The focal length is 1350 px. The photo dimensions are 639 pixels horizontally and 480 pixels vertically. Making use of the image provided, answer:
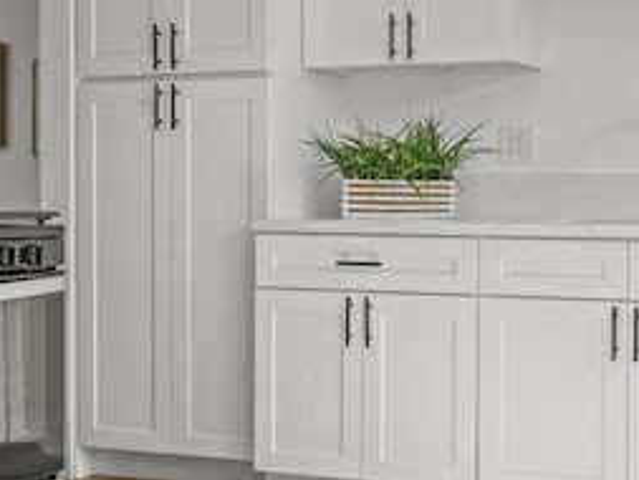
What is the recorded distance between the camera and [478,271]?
395 centimetres

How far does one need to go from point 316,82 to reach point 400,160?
0.50 metres

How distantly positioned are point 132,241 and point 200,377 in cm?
52

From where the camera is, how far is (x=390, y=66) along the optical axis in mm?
4498

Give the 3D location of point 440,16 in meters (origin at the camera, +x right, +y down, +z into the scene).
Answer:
(0.39, -0.72, 4.30)

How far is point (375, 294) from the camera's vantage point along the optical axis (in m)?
4.12

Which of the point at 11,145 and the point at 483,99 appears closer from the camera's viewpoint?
the point at 483,99

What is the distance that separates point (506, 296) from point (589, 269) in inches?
10.5

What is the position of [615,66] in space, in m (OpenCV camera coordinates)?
(0.96, -0.57, 4.33)

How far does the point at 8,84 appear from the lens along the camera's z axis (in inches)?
262

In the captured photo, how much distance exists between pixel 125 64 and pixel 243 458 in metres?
1.38

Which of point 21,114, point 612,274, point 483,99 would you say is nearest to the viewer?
point 612,274

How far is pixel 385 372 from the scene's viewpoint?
13.5ft

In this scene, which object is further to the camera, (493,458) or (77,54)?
(77,54)

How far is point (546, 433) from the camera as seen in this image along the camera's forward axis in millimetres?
3842

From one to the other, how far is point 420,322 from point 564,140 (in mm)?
857

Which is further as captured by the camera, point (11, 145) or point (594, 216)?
point (11, 145)

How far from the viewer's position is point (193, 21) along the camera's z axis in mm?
4547

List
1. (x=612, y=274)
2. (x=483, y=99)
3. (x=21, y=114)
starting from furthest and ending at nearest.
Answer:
1. (x=21, y=114)
2. (x=483, y=99)
3. (x=612, y=274)

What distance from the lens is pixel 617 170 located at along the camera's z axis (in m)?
4.33

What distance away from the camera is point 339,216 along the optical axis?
4.70 m

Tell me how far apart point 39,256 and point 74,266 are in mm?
1303

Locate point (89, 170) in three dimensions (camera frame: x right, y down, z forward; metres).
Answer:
(-0.77, -0.24, 4.74)
